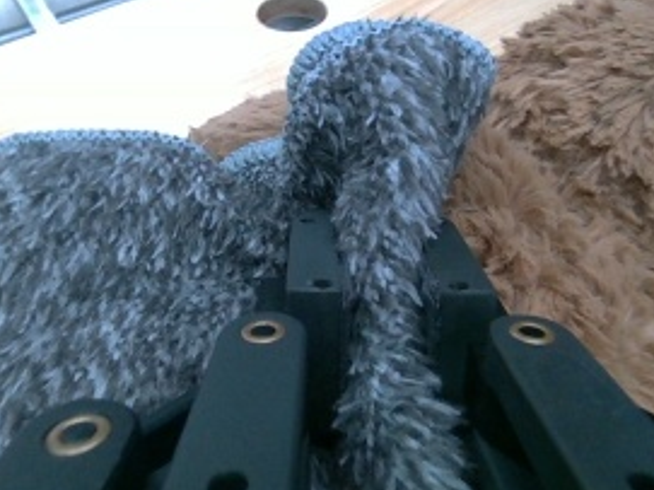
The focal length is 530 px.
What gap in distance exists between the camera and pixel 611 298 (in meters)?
0.152

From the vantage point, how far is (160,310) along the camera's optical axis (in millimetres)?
129

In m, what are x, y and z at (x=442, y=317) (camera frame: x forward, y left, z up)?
(0.084, -0.019, -0.012)

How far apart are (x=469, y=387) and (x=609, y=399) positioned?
0.025 m

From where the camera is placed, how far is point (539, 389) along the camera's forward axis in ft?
0.211

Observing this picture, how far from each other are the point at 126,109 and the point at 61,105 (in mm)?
40

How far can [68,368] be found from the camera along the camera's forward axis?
0.118m

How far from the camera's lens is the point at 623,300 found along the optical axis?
6.02 inches

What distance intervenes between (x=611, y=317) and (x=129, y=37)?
13.42 inches

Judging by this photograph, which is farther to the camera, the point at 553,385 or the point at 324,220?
the point at 324,220

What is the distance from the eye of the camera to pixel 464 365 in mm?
85

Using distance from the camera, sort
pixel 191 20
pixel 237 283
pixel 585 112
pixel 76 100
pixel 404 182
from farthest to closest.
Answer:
pixel 191 20 → pixel 76 100 → pixel 585 112 → pixel 237 283 → pixel 404 182

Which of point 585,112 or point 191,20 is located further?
point 191,20

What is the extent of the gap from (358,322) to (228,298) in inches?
1.97

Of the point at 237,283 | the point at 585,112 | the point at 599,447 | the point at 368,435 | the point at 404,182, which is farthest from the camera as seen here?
the point at 585,112

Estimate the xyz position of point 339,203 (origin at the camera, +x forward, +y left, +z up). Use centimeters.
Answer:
(10.8, -0.3, 0.8)

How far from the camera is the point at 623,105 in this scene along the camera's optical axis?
0.534 ft

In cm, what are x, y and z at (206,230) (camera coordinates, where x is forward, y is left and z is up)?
(14.1, 3.2, 0.4)

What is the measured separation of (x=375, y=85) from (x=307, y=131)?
0.018m

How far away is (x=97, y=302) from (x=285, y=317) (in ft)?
0.231

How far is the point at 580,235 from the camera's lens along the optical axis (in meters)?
0.159

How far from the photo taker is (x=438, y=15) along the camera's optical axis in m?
0.372
